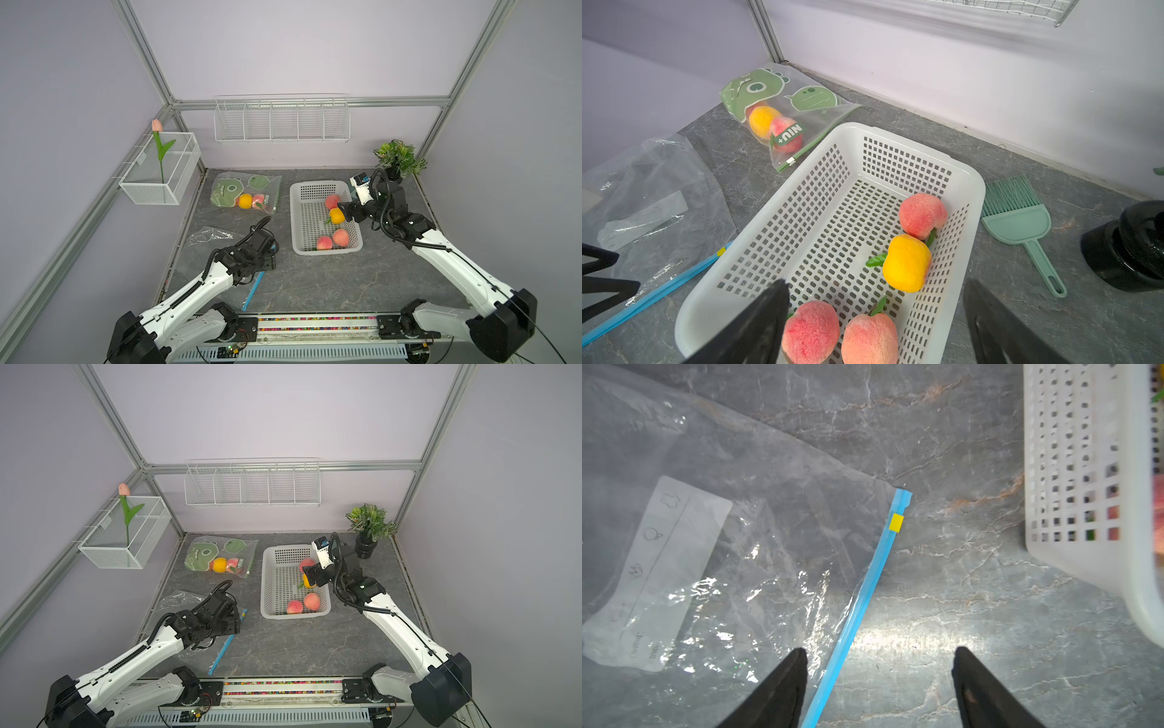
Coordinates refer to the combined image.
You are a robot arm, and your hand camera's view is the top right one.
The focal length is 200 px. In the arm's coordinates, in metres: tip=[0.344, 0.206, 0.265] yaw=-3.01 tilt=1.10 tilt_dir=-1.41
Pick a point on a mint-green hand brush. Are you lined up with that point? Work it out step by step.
Mint-green hand brush: pixel (1016, 221)
Going straight down, the gripper lands at: (883, 321)
Gap right in the picture: about 0.239 m
Gap up in the picture: about 0.145 m
Picture right, in the arm's axes = (cos(yaw), sin(yaw)) = (cos(-3.01), sin(-3.01)) = (-0.991, -0.131)
Picture up, in the arm's axes = (-sin(yaw), cos(yaw)) = (0.131, -0.991)
Move = gap right * picture right + gap up * picture up = 0.239 * (-0.991, -0.131) + 0.145 * (0.131, -0.991) = (-0.218, -0.175) m
New position = tip + move = (0.344, 0.206) + (-0.218, -0.175) = (0.126, 0.031) m
Distance to move = sqrt((-0.218)^2 + (-0.175)^2) = 0.280 m
Lined up (within 0.02 m)? 0.280 >= 0.02, so no
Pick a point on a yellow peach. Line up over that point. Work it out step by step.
Yellow peach: pixel (906, 263)
Going straight down, the gripper lands at: (883, 321)
Gap right in the picture: about 0.032 m
Gap up in the picture: about 0.061 m
Picture right, in the arm's axes = (cos(yaw), sin(yaw)) = (cos(-3.01), sin(-3.01)) = (-0.991, -0.131)
Picture up, in the arm's axes = (-sin(yaw), cos(yaw)) = (0.131, -0.991)
Move = gap right * picture right + gap up * picture up = 0.032 * (-0.991, -0.131) + 0.061 * (0.131, -0.991) = (-0.024, -0.065) m
New position = tip + move = (0.344, 0.206) + (-0.024, -0.065) = (0.320, 0.141) m
Distance to move = sqrt((-0.024)^2 + (-0.065)^2) = 0.069 m
Lined up to begin with (within 0.02 m)? 0.069 >= 0.02, so no
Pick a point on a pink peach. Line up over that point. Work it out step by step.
Pink peach: pixel (922, 214)
Going straight down, the gripper lands at: (883, 321)
Gap right in the picture: about 0.061 m
Gap up in the picture: about 0.127 m
Picture right, in the arm's axes = (cos(yaw), sin(yaw)) = (cos(-3.01), sin(-3.01)) = (-0.991, -0.131)
Picture up, in the arm's axes = (-sin(yaw), cos(yaw)) = (0.131, -0.991)
Move = gap right * picture right + gap up * picture up = 0.061 * (-0.991, -0.131) + 0.127 * (0.131, -0.991) = (-0.044, -0.134) m
New position = tip + move = (0.344, 0.206) + (-0.044, -0.134) = (0.300, 0.072) m
Distance to move = sqrt((-0.044)^2 + (-0.134)^2) = 0.141 m
Lined up to begin with (within 0.02 m)? 0.141 >= 0.02, so no
